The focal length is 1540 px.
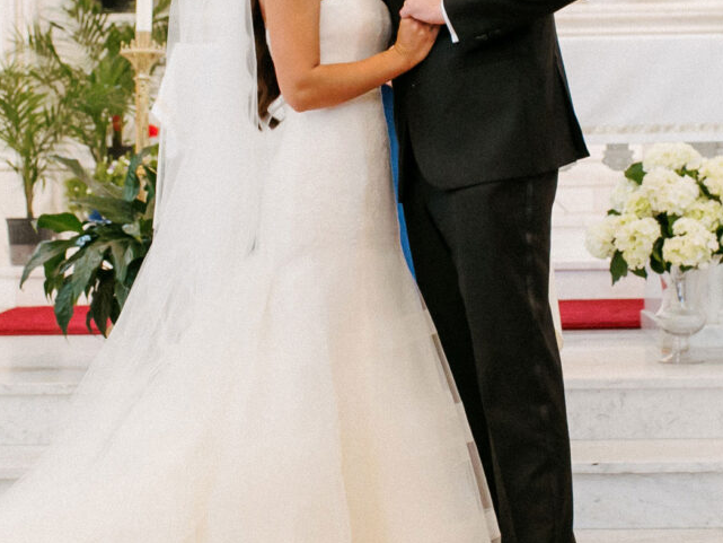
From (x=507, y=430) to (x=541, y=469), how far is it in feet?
0.30

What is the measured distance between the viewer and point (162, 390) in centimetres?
300

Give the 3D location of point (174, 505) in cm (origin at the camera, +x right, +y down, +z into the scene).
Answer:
(-35, 43, 288)

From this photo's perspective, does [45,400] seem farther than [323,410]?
Yes

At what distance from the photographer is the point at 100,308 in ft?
15.2

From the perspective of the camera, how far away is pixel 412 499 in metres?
2.93

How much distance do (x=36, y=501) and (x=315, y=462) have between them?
60 centimetres

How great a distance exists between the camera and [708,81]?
5.14 metres

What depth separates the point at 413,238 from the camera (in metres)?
2.99

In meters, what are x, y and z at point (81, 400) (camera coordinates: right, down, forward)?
(-0.57, 0.26, 3.15)

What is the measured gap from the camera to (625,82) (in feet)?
17.2

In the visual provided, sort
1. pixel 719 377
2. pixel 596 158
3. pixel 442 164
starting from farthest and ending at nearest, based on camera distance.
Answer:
pixel 596 158 → pixel 719 377 → pixel 442 164

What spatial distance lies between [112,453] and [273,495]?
38cm

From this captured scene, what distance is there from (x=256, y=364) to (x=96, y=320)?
5.94 feet

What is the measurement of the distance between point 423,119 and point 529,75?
8.3 inches

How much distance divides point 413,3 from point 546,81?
0.29 meters

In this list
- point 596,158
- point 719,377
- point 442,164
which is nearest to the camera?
point 442,164

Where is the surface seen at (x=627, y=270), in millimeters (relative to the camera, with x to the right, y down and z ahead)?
(818, -5, 4727)

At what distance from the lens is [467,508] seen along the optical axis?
296 centimetres

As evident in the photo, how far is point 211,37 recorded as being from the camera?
302 cm

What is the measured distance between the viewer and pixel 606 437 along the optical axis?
14.6ft

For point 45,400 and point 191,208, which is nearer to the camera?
point 191,208

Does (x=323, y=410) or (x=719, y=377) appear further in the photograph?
(x=719, y=377)
